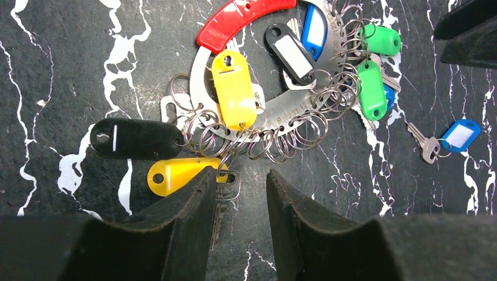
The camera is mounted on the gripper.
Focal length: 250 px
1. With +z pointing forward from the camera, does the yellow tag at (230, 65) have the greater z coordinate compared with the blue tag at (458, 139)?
No.
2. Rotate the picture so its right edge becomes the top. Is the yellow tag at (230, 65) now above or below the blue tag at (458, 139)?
Below.
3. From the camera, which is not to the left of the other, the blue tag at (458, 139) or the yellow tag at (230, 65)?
The blue tag.
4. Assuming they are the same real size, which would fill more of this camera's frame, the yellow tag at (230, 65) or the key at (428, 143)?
The yellow tag.
